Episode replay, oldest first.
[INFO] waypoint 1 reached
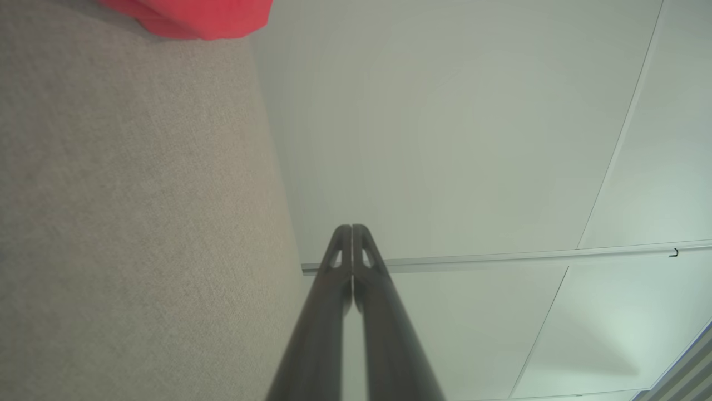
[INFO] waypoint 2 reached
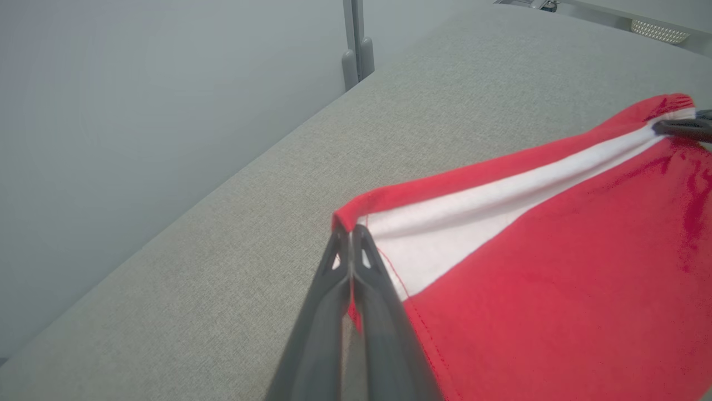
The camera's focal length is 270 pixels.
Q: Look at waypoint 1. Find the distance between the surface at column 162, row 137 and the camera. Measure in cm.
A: Approximately 18.6 cm.
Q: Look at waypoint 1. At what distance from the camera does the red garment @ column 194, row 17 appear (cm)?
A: The depth is 15.5 cm.
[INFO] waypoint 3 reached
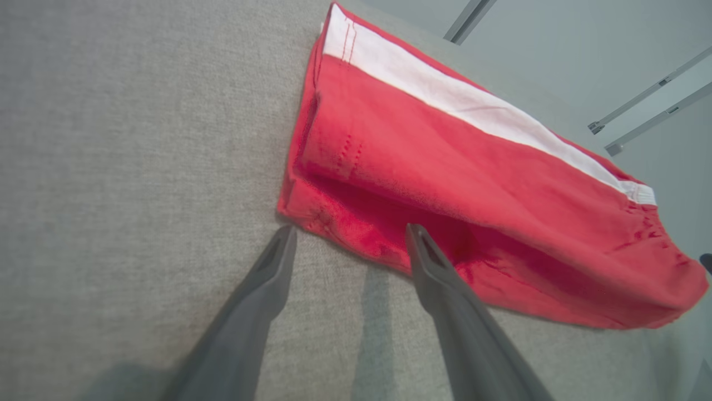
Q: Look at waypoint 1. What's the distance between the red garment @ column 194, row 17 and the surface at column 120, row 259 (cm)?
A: I'd say 14.6 cm.
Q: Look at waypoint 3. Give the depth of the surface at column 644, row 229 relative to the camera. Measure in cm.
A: I'd say 20.5 cm.
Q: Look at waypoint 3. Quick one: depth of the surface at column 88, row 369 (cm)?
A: Its depth is about 6.7 cm.
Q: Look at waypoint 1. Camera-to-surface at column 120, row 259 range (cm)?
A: 15.3 cm.
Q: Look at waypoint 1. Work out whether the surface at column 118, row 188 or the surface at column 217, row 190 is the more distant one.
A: The surface at column 217, row 190 is further.
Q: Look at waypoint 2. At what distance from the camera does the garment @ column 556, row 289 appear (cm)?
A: About 18.0 cm.
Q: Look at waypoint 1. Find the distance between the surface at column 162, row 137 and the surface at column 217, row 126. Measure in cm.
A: That's roughly 7.2 cm.
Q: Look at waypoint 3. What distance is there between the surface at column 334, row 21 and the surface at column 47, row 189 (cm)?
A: It's about 15.7 cm.
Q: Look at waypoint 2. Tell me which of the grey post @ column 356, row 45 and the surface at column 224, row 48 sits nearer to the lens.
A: The surface at column 224, row 48, it seems.
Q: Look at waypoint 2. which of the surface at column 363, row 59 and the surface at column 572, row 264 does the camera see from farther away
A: The surface at column 363, row 59 is the more distant one.
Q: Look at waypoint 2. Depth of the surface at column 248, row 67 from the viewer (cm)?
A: The depth is 49.8 cm.
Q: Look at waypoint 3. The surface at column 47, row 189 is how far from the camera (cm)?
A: Somewhere near 8.0 cm.
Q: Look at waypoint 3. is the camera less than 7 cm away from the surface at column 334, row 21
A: no
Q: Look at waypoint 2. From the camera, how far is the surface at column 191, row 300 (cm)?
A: The camera is 21.8 cm from the surface at column 191, row 300.
